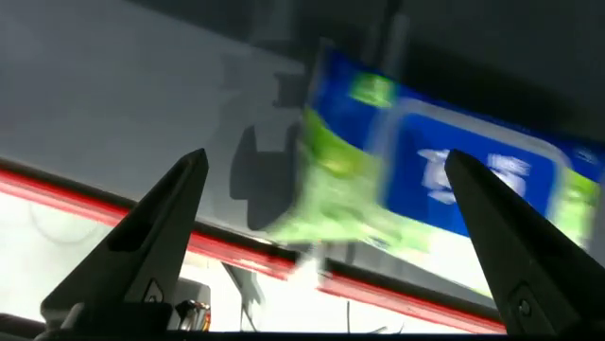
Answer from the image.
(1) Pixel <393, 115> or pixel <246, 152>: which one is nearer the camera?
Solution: pixel <393, 115>
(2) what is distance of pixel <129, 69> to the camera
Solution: 22.1 centimeters
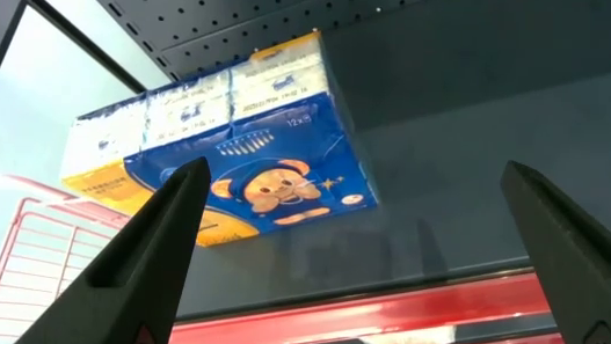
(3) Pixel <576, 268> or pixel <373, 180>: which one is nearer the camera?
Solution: pixel <576, 268>
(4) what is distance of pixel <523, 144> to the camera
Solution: 29.8 centimeters
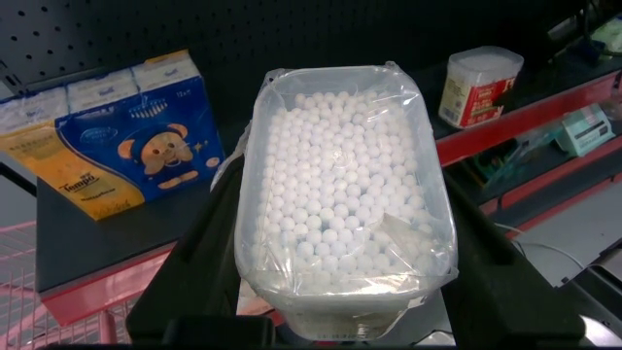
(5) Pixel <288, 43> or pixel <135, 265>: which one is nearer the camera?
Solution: pixel <135, 265>
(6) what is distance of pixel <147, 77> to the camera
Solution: 27.4 centimeters
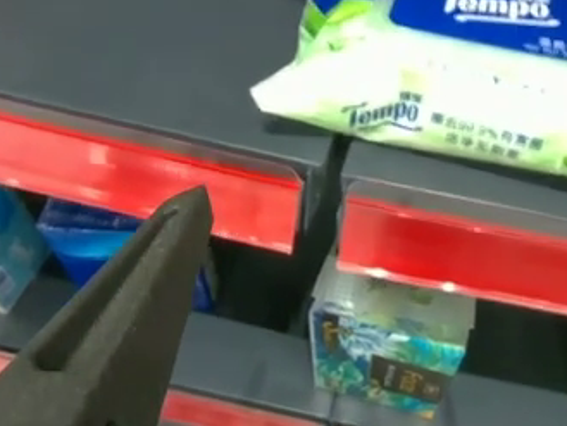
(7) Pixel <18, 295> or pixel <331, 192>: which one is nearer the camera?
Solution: pixel <331, 192>
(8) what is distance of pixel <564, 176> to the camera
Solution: 26.2 centimeters
